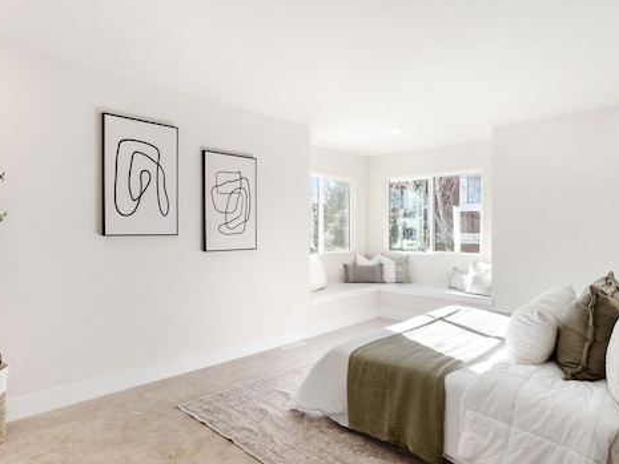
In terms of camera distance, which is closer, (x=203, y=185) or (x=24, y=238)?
(x=24, y=238)

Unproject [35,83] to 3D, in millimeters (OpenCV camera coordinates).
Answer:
(-1804, -979, 2629)

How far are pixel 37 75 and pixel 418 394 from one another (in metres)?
3.03

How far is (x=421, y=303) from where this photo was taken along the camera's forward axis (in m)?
5.32

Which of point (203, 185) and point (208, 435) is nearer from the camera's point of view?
point (208, 435)

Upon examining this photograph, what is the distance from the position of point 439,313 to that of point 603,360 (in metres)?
1.49

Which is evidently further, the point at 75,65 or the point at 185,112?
the point at 185,112

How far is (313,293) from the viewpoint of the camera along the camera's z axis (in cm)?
507

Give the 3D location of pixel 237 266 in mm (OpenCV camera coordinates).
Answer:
(-690, 331, 3901)

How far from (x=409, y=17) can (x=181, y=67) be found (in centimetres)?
160

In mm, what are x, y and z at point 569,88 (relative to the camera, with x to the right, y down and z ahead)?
(2098, -1166, 3516)

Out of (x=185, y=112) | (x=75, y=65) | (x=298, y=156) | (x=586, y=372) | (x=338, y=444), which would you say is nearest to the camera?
(x=586, y=372)

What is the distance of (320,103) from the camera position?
3.81m

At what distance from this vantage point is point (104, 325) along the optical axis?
2954 millimetres

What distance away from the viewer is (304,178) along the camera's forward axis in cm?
461

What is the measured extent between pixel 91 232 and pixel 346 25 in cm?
219

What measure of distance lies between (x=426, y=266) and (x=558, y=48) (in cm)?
363

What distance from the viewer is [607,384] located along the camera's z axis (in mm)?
1882

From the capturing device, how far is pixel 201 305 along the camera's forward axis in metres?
3.59

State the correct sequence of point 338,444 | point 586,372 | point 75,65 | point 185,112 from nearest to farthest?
1. point 586,372
2. point 338,444
3. point 75,65
4. point 185,112

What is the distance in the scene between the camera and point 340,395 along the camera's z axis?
8.17 ft

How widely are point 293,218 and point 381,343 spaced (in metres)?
2.15

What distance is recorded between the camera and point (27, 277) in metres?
2.58
